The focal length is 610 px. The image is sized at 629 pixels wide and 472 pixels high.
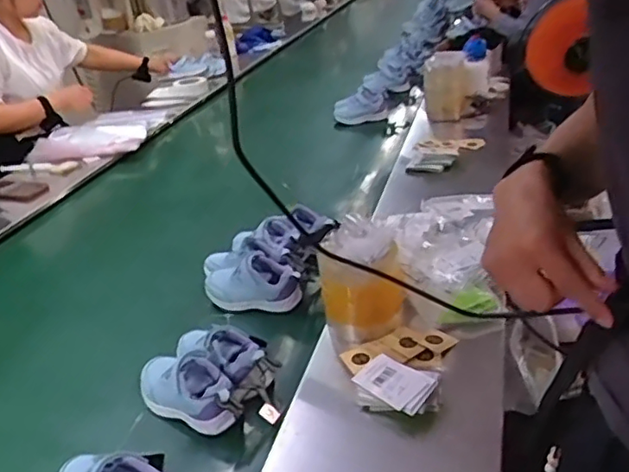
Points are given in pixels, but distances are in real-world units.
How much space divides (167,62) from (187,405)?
166.8cm

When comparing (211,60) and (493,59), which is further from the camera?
(211,60)

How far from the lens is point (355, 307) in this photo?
30.97 inches

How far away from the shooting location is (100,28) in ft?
7.54

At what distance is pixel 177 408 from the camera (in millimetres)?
724

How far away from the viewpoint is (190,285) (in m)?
1.02

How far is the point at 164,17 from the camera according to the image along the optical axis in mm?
2349

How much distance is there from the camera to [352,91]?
172.4 cm

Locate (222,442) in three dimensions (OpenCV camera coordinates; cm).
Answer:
(-10.8, 24.1, 71.4)

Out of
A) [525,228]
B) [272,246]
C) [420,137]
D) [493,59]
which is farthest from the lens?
[493,59]

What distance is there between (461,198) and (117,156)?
3.036ft

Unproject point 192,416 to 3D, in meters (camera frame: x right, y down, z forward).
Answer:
(-0.144, 0.212, 0.718)

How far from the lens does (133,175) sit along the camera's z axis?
1.64 metres

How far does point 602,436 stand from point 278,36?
233.6cm

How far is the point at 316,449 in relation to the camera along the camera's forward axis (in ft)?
2.24

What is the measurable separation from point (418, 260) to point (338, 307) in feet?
0.51

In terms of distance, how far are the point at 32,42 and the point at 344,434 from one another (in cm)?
158.6

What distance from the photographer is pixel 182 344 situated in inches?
32.49

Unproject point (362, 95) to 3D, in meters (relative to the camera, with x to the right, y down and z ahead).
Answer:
(0.131, -0.385, 1.674)

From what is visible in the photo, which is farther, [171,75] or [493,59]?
[171,75]

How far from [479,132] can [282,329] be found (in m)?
0.91

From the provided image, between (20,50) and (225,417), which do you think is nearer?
(225,417)

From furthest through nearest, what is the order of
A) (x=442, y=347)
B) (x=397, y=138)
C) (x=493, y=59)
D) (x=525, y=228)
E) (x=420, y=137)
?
(x=493, y=59) > (x=397, y=138) > (x=420, y=137) > (x=442, y=347) > (x=525, y=228)
